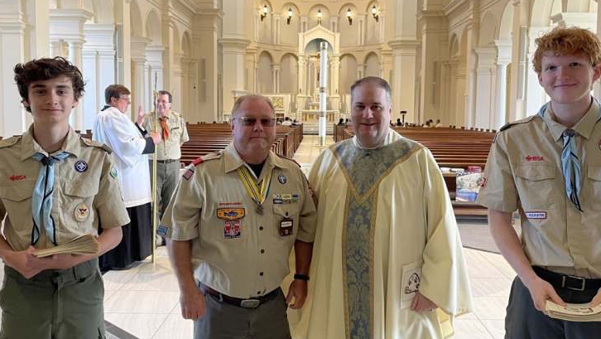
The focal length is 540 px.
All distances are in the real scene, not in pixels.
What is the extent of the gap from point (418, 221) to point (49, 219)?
5.09ft

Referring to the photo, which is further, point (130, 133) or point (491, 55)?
point (491, 55)

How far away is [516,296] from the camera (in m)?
2.18

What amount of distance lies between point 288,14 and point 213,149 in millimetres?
27159

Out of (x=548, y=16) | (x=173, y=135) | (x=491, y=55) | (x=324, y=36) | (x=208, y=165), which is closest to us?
(x=208, y=165)

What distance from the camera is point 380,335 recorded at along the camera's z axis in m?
2.42

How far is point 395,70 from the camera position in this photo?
90.6 ft

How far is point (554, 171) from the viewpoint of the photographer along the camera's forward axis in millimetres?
2047

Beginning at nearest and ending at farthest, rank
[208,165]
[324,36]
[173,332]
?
[208,165]
[173,332]
[324,36]

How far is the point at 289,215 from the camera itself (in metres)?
2.33

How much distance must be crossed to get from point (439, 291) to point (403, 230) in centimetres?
30

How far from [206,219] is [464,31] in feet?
65.9

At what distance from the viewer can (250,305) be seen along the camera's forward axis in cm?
227

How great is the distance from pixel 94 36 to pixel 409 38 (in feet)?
56.6

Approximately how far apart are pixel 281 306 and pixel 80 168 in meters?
1.03

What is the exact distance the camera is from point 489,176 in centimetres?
221

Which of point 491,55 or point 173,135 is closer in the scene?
point 173,135

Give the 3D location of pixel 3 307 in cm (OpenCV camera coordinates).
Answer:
(-119, 55, 218)

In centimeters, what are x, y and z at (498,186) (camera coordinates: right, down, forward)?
(79, 7, 216)

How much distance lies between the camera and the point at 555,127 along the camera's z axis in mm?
2052

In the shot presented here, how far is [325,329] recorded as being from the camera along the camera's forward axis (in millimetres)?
2523

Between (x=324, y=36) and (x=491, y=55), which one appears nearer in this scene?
(x=491, y=55)

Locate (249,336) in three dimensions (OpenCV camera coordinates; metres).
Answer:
(-0.22, 0.71, 2.30)
